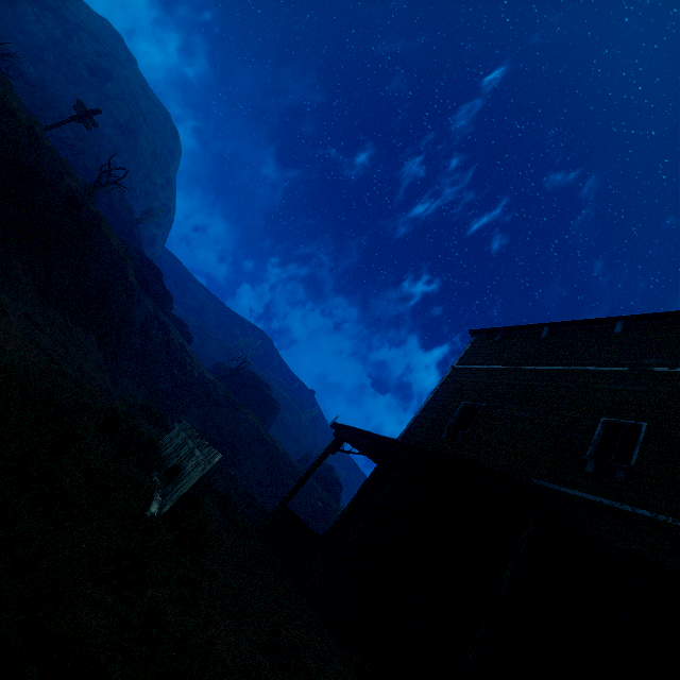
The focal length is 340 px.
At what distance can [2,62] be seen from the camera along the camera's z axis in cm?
3086

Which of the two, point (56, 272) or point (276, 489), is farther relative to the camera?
point (276, 489)

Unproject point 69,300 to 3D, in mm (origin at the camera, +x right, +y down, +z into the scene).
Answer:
(-10438, -1538, 13125)

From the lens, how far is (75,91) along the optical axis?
42031mm

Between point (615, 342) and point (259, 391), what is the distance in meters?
34.9

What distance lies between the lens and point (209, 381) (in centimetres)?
2947

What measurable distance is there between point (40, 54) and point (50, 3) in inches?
462

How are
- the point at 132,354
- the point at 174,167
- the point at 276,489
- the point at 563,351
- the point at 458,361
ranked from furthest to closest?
the point at 174,167 → the point at 276,489 → the point at 132,354 → the point at 458,361 → the point at 563,351

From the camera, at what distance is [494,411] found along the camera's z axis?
10453 millimetres

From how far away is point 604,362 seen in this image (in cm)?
959

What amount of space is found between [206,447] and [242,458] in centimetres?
2094

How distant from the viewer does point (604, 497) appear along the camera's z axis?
687cm

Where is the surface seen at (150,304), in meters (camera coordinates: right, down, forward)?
(-15.12, -2.84, 27.11)

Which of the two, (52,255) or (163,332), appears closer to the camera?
(52,255)

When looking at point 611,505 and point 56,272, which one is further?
point 56,272

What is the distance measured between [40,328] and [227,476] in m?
7.27

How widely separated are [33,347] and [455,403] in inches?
450

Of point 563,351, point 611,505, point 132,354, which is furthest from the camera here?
point 132,354

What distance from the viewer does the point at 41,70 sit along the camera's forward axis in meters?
38.6

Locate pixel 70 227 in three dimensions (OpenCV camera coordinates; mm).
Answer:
(-10917, -4544, 13781)

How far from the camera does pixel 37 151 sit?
1305 centimetres

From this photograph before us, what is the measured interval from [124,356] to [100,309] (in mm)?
4497

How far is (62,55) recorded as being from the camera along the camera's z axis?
1660 inches
